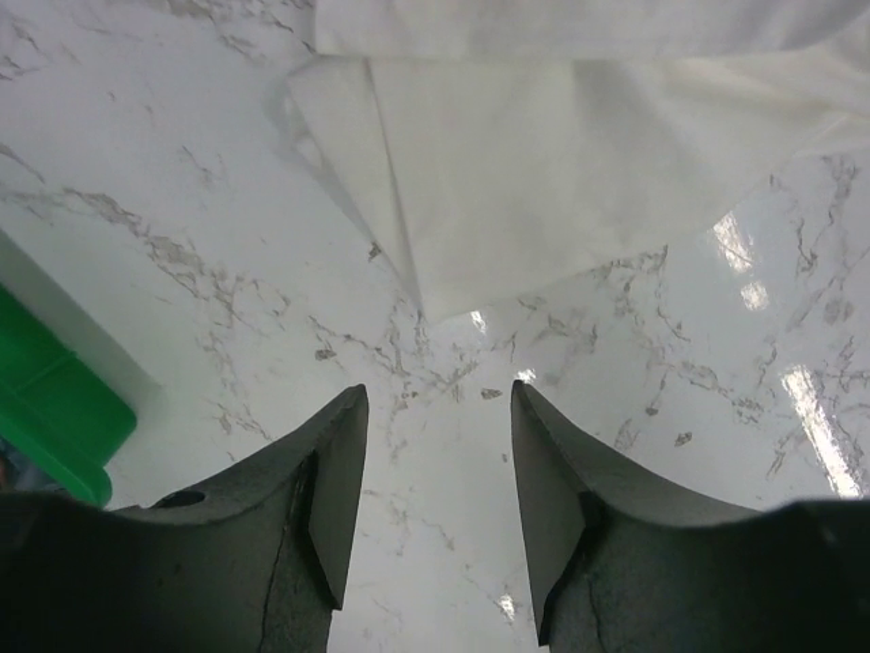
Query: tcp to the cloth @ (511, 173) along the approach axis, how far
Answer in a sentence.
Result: Along the gripper's pointing direction, the cloth @ (511, 173) lies ahead of the fingertips by 4.5 in.
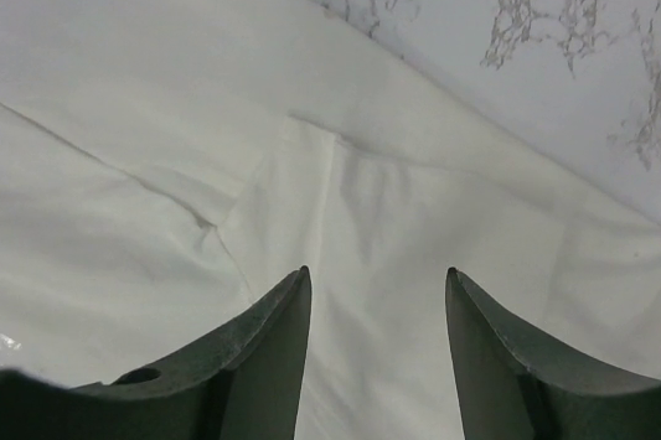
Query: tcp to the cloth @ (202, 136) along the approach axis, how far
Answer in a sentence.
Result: Along the gripper's pointing direction, the cloth @ (202, 136) lies ahead of the fingertips by 4.7 in.
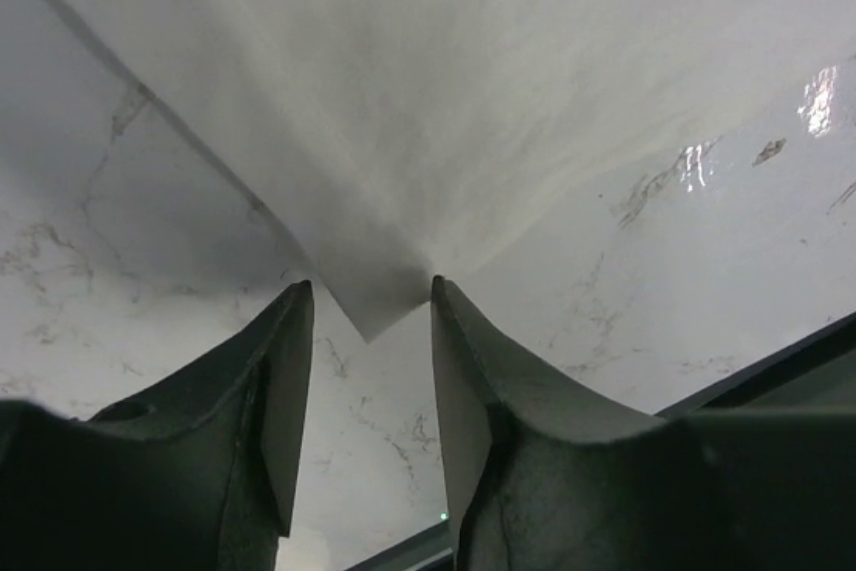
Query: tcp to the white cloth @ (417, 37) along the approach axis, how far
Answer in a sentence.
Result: Along the gripper's pointing direction, the white cloth @ (417, 37) lies ahead of the fingertips by 1.0 in.
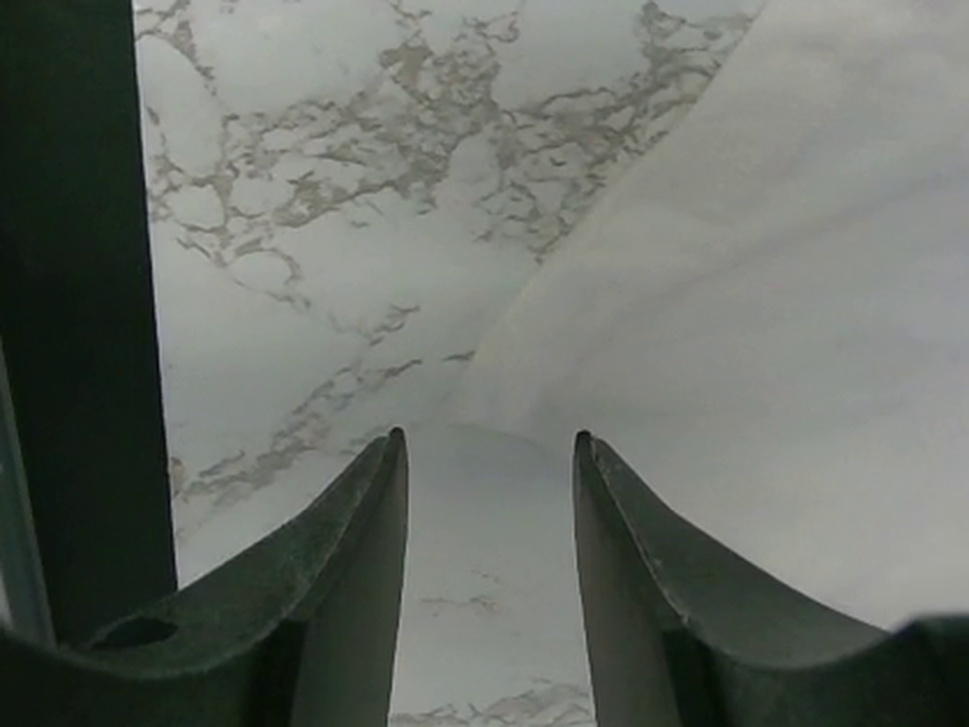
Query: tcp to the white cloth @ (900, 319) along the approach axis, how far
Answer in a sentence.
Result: Along the gripper's pointing direction, the white cloth @ (900, 319) lies ahead of the fingertips by 1.6 in.
